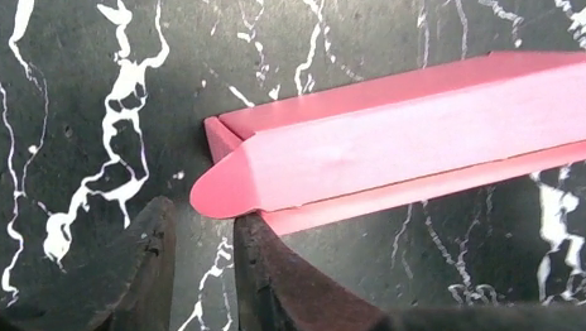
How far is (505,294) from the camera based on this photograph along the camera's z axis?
268 mm

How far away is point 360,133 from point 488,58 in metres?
0.110

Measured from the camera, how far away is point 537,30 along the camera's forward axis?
246 millimetres

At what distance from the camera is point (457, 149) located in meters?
0.148

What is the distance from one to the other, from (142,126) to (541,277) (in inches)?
7.61

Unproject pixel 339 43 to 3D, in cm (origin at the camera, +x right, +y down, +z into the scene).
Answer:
(1.8, -5.0, 22.8)

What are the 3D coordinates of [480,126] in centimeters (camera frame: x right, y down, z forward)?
(4.8, -1.0, 15.1)

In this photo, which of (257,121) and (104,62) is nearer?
(257,121)

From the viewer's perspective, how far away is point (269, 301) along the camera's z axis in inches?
3.41

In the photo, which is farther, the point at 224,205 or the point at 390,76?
the point at 390,76

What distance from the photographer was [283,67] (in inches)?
8.86

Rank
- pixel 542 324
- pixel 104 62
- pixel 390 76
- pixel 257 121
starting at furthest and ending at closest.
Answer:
pixel 390 76 → pixel 104 62 → pixel 257 121 → pixel 542 324

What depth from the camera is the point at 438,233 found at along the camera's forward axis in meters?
0.254

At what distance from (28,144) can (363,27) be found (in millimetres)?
145

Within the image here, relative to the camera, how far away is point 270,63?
22.4cm

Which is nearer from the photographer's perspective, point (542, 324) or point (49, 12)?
point (542, 324)

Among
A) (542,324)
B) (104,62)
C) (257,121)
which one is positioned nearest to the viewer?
(542,324)

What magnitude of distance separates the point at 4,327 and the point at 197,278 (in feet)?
0.662

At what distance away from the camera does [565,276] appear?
0.893 ft

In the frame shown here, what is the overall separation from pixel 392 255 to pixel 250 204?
0.424 feet

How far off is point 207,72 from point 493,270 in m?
0.157

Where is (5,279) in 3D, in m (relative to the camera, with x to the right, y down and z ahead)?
(-0.121, 0.049, 0.217)

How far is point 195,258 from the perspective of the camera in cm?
23.3
